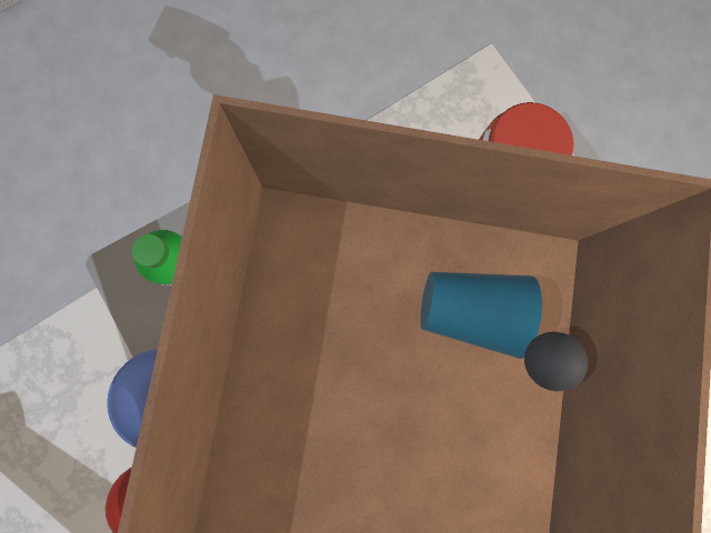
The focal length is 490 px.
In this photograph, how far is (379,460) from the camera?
0.55 meters

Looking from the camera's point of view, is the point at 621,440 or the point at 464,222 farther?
the point at 464,222

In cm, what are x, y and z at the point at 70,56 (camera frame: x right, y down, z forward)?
(-73.5, -54.3, 126.9)

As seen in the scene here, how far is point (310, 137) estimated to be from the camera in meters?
0.41

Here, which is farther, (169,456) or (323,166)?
(323,166)

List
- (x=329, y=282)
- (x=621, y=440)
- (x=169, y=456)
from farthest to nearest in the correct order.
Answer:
(x=329, y=282) → (x=621, y=440) → (x=169, y=456)

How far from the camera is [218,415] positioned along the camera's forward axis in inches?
21.81

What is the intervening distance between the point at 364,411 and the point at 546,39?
119.8cm

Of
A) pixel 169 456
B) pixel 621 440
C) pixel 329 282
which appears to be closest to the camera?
pixel 169 456

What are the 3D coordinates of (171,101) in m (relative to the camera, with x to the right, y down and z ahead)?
(-0.472, -0.423, 1.262)

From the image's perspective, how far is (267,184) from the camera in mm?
578

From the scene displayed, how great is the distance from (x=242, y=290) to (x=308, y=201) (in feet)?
0.43

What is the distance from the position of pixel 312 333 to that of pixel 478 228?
235 millimetres

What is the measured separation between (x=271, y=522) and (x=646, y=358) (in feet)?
1.36

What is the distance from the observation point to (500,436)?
562 mm

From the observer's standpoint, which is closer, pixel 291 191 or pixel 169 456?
pixel 169 456

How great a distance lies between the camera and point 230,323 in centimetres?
54.2

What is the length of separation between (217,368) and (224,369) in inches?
1.54

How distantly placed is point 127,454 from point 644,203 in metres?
0.59

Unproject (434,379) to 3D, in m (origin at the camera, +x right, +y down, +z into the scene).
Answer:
(0.092, 0.130, 0.568)

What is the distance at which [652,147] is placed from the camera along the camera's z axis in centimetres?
129.1

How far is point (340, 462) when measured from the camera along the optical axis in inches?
21.71

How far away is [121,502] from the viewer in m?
0.48
